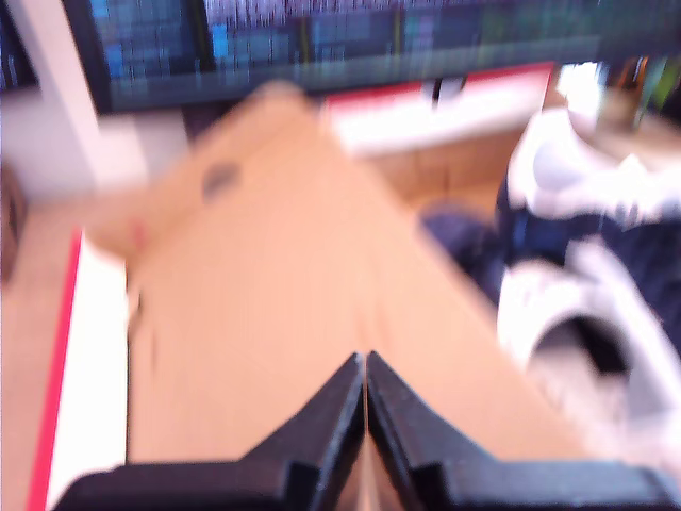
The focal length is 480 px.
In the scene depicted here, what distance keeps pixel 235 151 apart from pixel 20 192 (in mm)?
274

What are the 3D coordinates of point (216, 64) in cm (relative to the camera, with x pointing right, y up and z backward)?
(-11.0, 16.2, -39.0)

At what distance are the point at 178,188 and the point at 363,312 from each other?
222 millimetres

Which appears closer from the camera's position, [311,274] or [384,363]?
[384,363]

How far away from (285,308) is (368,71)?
25.2 centimetres

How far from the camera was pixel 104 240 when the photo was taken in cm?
38.8

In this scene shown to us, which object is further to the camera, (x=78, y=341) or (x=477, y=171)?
(x=477, y=171)

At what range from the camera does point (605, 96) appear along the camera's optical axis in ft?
2.02

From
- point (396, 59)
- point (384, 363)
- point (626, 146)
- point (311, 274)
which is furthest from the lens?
point (626, 146)

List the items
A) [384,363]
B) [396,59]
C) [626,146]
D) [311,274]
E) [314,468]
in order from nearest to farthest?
[314,468] → [384,363] → [311,274] → [396,59] → [626,146]

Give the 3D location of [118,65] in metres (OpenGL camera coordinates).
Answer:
(-0.180, 0.154, -0.372)

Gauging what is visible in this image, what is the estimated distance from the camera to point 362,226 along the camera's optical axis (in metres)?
0.27

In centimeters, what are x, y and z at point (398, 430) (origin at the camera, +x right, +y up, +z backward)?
(0.8, -3.0, -8.8)

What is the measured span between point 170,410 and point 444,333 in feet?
0.53

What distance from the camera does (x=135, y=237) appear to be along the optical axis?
388mm

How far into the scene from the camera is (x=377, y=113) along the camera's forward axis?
43.1 cm

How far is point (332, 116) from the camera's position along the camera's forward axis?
17.06 inches

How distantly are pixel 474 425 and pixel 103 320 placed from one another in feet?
0.85

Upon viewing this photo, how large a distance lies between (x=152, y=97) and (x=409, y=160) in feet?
0.72

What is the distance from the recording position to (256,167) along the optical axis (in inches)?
14.80

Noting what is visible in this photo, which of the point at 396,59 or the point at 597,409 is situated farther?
the point at 396,59

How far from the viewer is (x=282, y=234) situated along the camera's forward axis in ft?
1.02

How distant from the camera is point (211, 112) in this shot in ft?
1.34
